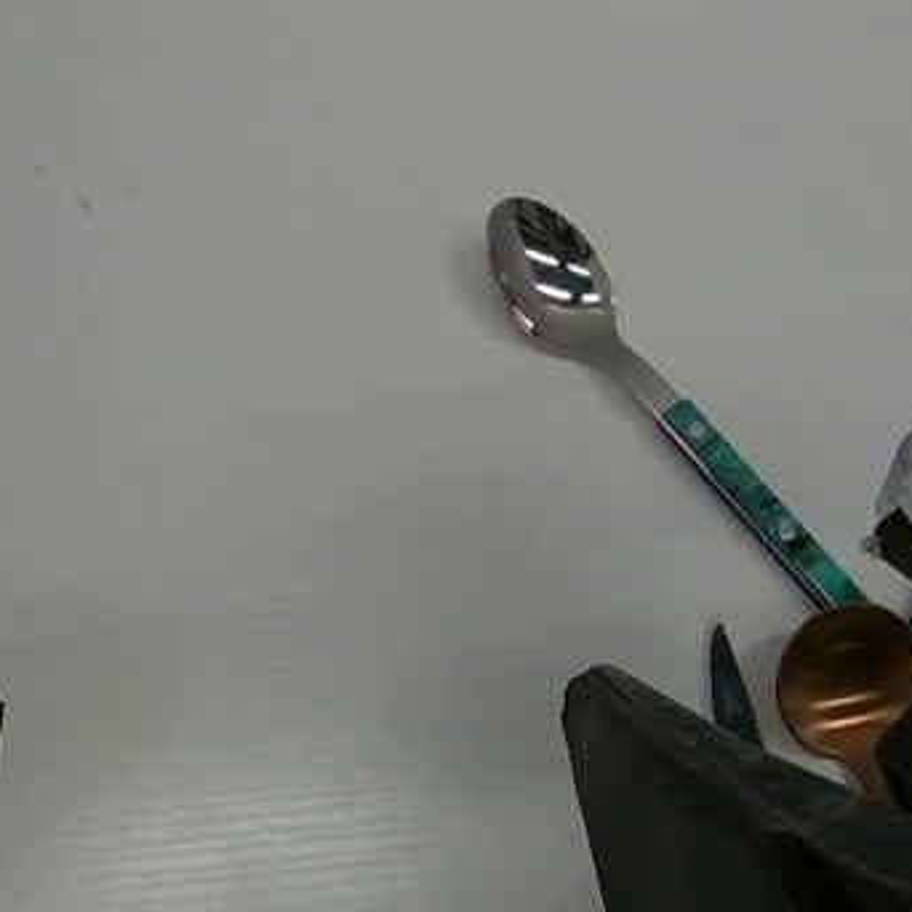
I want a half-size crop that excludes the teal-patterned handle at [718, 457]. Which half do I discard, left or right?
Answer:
right
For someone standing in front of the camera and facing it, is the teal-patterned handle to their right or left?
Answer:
left
